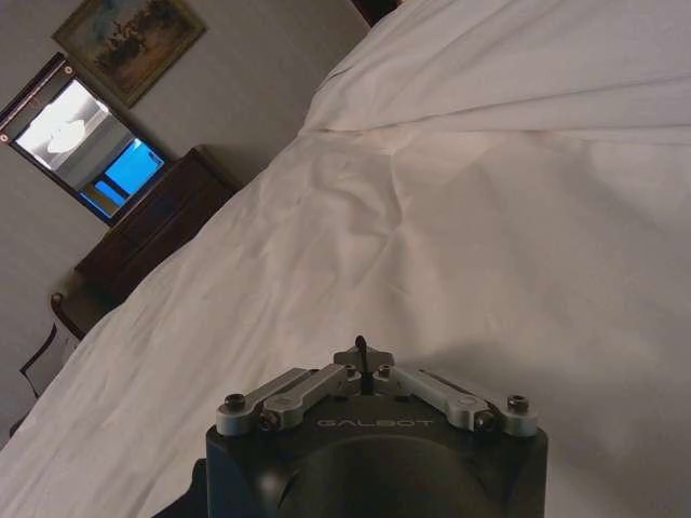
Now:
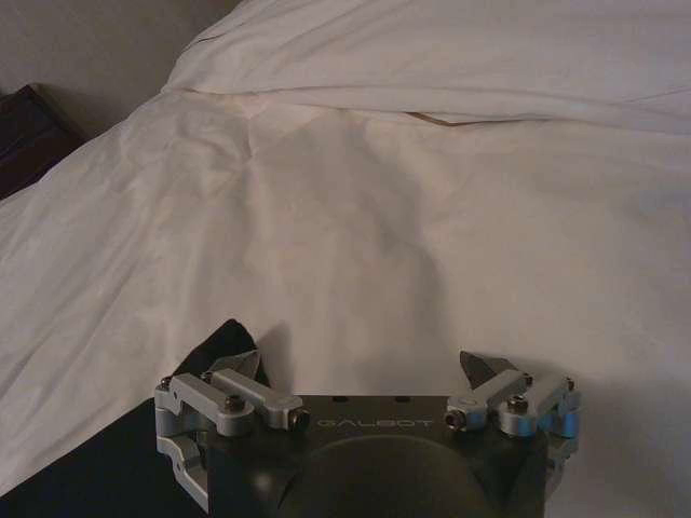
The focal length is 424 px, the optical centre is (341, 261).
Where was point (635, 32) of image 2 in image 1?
out of view
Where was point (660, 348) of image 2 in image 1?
out of view
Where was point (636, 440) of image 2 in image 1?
out of view
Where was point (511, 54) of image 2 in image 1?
out of view
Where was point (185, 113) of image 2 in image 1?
[319, 158]
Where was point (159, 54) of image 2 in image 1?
[298, 99]
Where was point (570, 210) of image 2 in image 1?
out of view
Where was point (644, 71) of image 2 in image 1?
out of view
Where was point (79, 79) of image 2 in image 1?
[233, 134]
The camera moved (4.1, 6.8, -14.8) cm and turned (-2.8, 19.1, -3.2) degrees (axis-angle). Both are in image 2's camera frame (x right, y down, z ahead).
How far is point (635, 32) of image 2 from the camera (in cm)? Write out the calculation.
Match in image 1: out of view, so can't triangulate
Depth ≈ 22.8 cm
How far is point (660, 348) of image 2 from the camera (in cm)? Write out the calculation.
Match in image 1: out of view, so can't triangulate
Depth ≈ 16.9 cm
